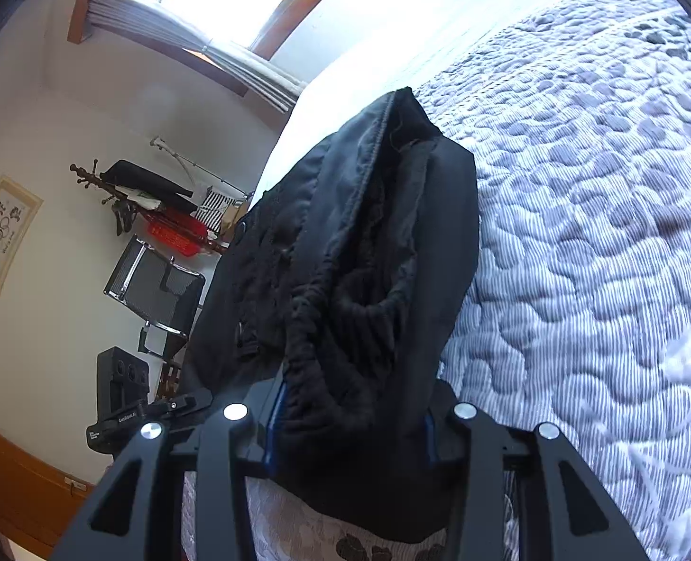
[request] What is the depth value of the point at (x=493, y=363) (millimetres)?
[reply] About 120 millimetres.
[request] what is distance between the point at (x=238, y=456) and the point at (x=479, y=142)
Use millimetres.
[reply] Approximately 259 millimetres.
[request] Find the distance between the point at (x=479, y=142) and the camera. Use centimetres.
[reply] Looks like 20.8 centimetres.
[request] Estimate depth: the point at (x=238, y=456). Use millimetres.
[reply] Approximately 61 millimetres.
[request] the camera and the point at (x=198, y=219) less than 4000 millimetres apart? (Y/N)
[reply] Y.
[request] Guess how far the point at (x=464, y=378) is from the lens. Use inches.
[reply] Depth: 5.1 inches.
